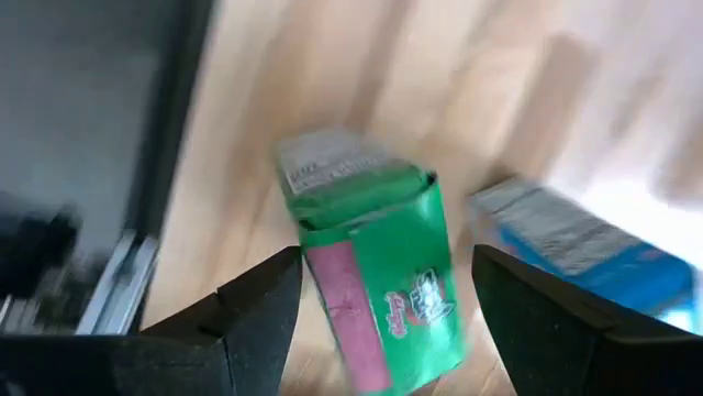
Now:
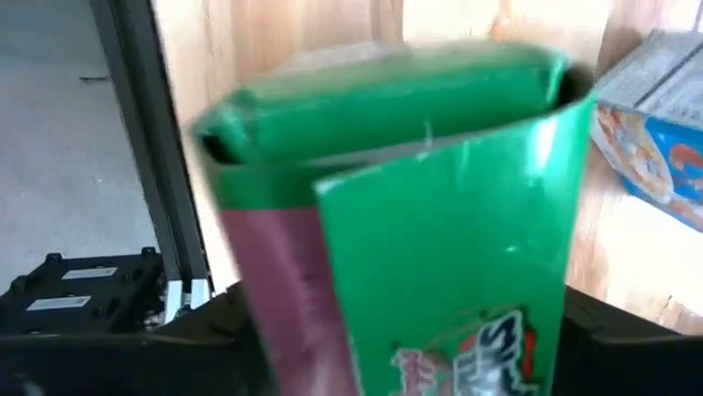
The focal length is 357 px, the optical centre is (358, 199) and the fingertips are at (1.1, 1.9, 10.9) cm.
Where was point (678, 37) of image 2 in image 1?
[525, 182]
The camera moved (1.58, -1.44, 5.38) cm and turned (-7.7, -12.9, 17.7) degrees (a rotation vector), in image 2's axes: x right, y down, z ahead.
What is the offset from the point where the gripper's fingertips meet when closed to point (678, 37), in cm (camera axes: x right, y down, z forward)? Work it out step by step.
Match in image 1: (525, 182)
Lens distortion: small
Corrected for the turn = (525, 182) rotated by (7.7, 12.9, -17.7) degrees = (618, 55)
Parallax in x = 618 - 678 = -60 px
Pixels from centre = 618 - 358 = 260 px
Depth = (focal length · move right - pixels from centre · move ahead) / parallax = (357 · 1.58 - 260 · 5.38) / (-60) = (564.06 - 1398.8) / (-60) = -834.74 / (-60) = 13.9 cm
Right of the camera = (x - centre x) · depth / focal length = (678 - 358) · 13.9 / 357 = 12.5 cm
Down from the camera = (y - centre y) · depth / focal length = (37 - 199) · 13.9 / 357 = -6.3 cm
Offset = (right, down, depth) - fingertips = (12.5, -6.3, 13.9) - (1.1, 1.9, 10.9) = (11.4, -8.2, 3.0) cm
Between the fingers? no
